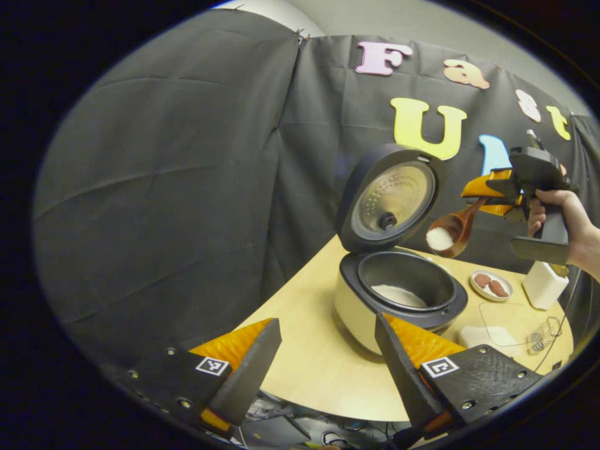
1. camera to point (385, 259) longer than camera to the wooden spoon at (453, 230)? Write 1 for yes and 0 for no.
1
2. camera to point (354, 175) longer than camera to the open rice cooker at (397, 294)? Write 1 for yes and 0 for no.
0
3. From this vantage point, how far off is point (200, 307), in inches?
Roughly 29.5 in from the viewpoint.
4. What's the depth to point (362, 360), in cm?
Its depth is about 29.8 cm.
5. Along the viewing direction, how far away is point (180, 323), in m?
That's 0.665 m.
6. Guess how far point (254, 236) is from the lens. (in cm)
That's 92.9 cm.
